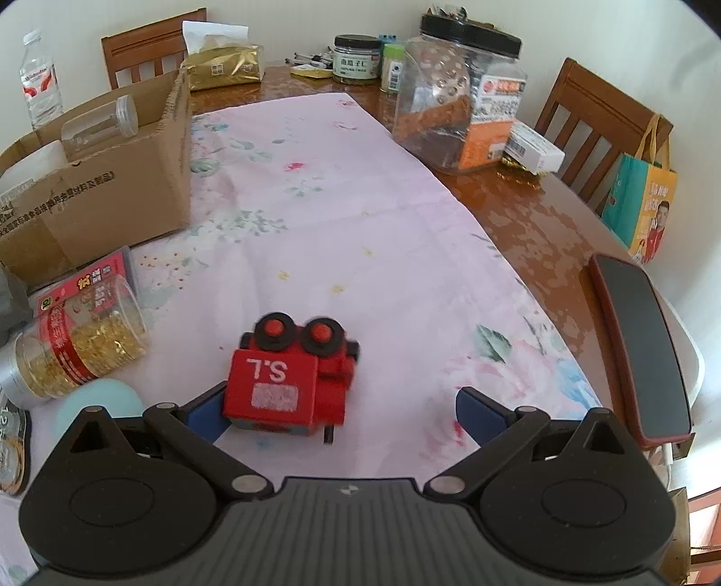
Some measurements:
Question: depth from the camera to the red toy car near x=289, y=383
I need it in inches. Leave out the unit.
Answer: 5.0

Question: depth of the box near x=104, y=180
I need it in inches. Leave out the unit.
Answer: 5.9

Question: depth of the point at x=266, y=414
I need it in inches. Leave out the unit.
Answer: 4.7

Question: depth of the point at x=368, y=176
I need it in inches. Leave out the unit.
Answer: 10.3

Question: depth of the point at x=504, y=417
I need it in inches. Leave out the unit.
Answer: 3.6

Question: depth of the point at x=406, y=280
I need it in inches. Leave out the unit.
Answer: 7.8

